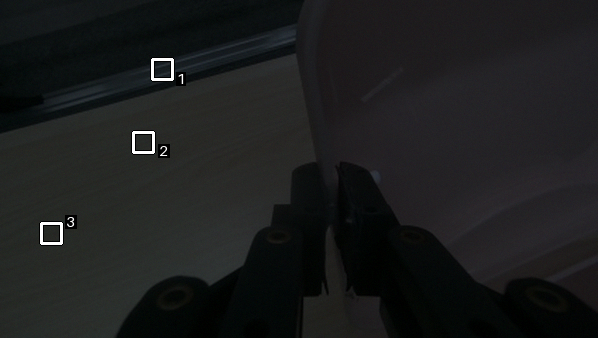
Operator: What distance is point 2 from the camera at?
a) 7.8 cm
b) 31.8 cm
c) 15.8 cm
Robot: b) 31.8 cm
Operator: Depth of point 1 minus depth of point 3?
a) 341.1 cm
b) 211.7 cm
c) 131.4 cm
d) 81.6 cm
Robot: d) 81.6 cm
